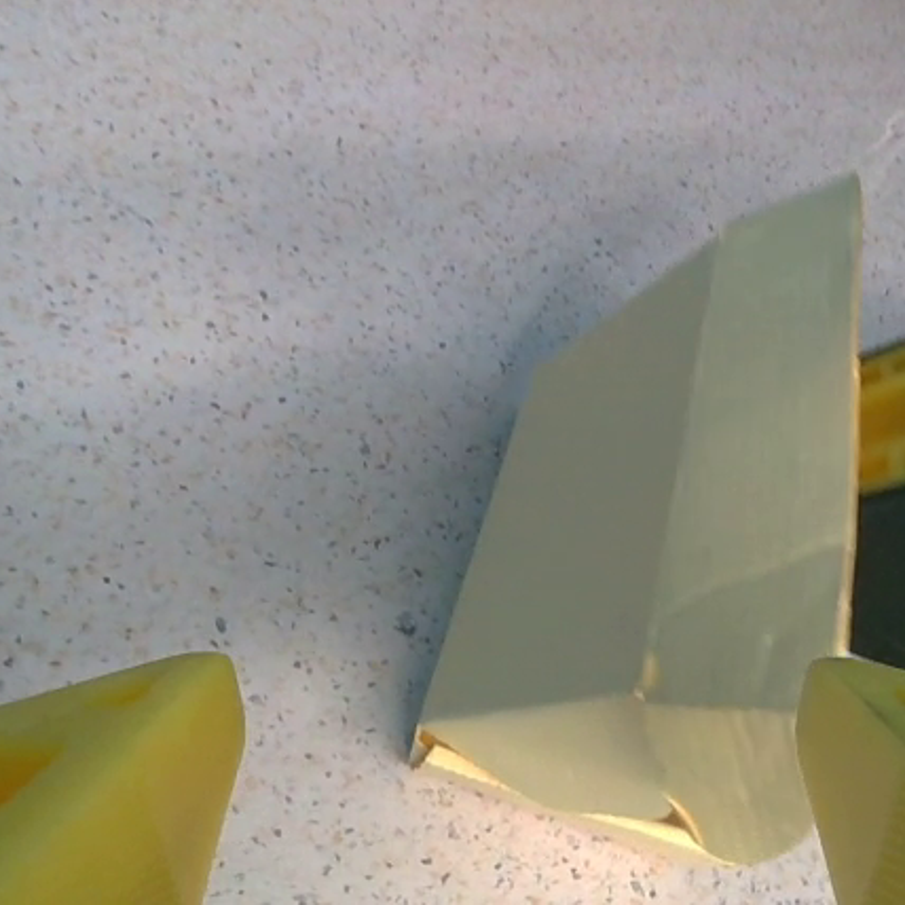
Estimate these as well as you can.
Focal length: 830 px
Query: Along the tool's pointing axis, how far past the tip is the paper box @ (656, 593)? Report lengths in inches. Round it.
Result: Something like 3 inches.
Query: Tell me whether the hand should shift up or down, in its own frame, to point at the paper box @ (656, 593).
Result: It's down in the gripper's frame.
